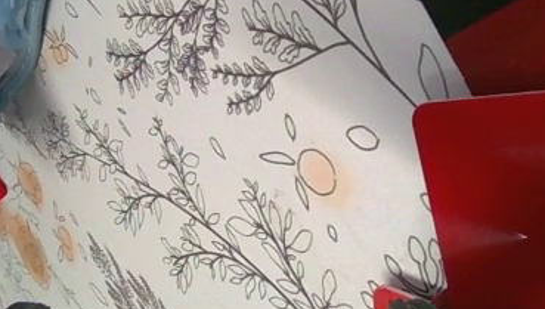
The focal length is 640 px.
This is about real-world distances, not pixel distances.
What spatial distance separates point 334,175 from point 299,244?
20 millimetres

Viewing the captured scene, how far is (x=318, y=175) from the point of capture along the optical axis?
11.7 centimetres

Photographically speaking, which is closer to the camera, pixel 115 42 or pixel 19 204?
pixel 115 42

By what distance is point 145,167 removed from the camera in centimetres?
16.1

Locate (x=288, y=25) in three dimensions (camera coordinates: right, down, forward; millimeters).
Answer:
(3, -22, 109)

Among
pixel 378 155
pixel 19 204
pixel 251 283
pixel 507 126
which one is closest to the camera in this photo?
pixel 507 126

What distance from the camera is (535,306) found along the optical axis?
9.0 centimetres

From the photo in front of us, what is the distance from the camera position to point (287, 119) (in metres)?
0.12

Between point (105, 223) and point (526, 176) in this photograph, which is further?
point (105, 223)

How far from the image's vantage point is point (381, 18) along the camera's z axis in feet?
0.31

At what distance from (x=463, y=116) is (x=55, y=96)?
13.6 centimetres

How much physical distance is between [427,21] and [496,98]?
15mm

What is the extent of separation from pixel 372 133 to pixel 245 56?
0.099 feet

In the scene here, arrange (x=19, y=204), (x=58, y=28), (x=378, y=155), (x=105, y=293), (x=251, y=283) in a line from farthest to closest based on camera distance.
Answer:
1. (x=19, y=204)
2. (x=105, y=293)
3. (x=58, y=28)
4. (x=251, y=283)
5. (x=378, y=155)

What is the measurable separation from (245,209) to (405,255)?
0.129ft

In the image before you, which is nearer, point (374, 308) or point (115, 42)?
point (374, 308)

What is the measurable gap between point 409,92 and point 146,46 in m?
0.07

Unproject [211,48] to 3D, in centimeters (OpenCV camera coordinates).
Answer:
(-1.2, -2.1, 12.5)

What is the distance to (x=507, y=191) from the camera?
0.09 m

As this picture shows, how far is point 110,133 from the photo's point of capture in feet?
0.55

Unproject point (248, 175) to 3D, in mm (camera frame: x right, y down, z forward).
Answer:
(-5, 4, 131)

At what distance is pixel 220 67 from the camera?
12.6cm

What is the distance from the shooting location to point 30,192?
22.9 centimetres
